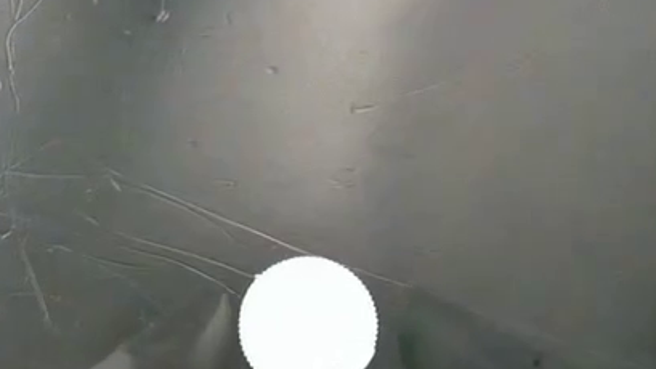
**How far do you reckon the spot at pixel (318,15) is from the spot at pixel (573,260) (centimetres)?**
~12.0 centimetres

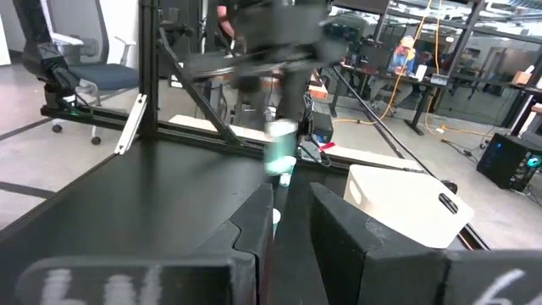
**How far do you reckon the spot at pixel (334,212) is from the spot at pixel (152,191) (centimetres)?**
~48.6 centimetres

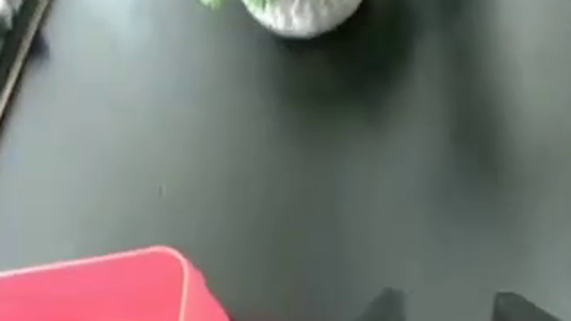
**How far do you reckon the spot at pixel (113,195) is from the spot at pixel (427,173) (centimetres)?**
~22.3 centimetres

